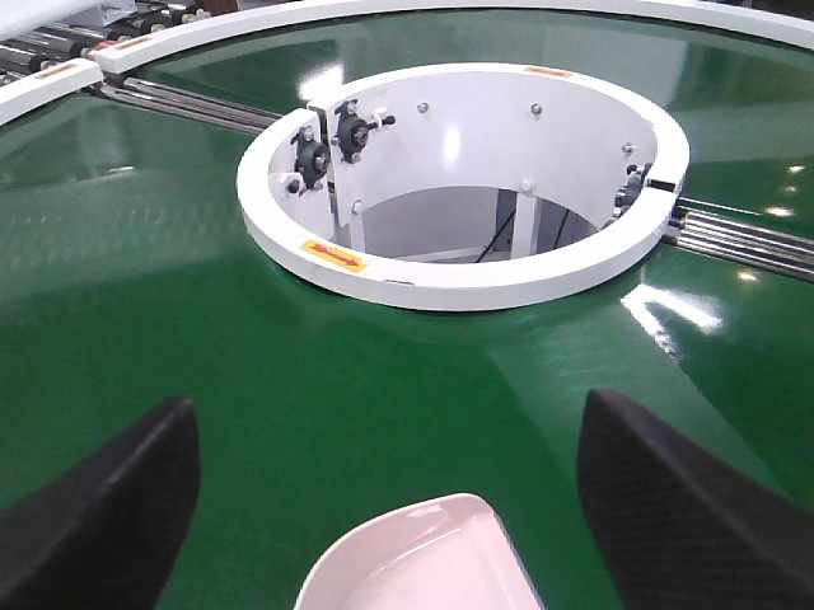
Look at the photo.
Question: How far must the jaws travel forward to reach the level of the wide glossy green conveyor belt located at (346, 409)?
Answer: Roughly 36.9 cm.

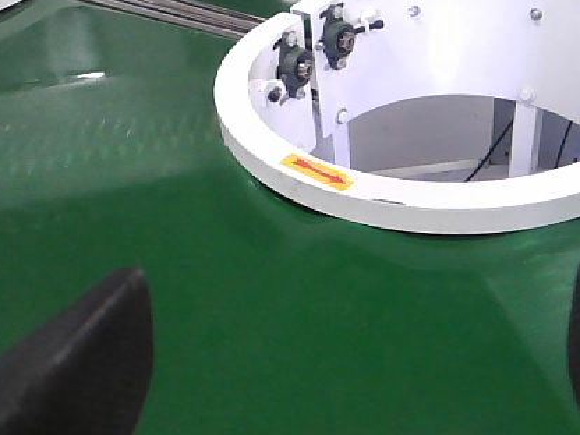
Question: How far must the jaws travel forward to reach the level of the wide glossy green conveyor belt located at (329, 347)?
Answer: Roughly 34.6 cm.

